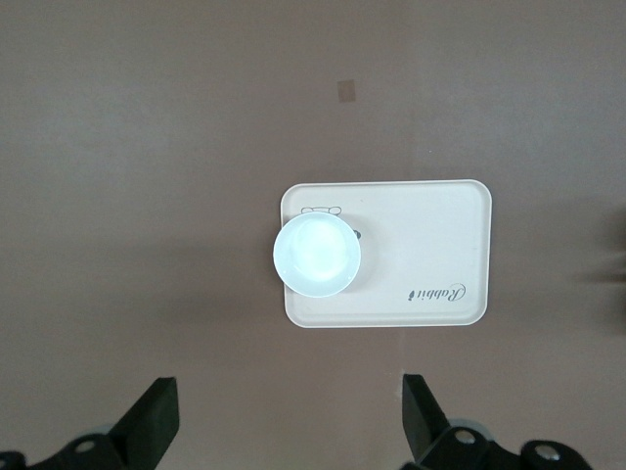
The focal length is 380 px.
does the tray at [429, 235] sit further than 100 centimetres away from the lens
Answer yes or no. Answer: no
